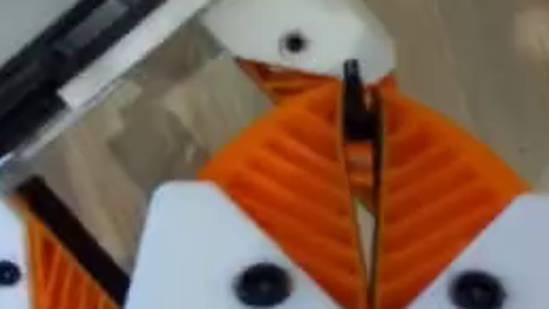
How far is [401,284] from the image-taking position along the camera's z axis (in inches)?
5.93

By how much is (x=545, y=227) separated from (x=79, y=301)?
0.616 ft

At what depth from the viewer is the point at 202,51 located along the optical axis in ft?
1.42

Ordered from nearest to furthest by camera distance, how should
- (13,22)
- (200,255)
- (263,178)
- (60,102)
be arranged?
1. (200,255)
2. (263,178)
3. (13,22)
4. (60,102)

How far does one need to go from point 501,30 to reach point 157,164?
207 millimetres

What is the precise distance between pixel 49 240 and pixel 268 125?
5.24 inches

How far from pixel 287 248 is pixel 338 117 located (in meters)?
0.04

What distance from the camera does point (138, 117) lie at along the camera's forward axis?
45.0 cm

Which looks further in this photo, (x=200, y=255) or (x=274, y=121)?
(x=274, y=121)

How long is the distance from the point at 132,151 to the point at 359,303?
32.5 cm

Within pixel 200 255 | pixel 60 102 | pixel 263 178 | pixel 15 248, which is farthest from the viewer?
pixel 15 248

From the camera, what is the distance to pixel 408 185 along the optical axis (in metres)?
0.17

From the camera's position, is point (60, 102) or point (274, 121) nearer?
point (274, 121)

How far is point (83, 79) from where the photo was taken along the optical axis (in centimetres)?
24.1

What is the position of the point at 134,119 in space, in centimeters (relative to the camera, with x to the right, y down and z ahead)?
(-7.8, -2.0, 45.1)

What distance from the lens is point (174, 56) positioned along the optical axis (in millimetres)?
437

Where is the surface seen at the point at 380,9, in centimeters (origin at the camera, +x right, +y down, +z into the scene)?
(5.7, -7.8, 41.0)

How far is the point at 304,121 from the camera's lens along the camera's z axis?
0.18 meters

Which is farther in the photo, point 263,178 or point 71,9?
point 71,9

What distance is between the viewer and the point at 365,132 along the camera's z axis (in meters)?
0.18

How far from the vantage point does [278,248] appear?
0.15m

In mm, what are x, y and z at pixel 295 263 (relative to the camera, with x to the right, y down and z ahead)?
(4, 21, 155)

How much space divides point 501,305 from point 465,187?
34 millimetres
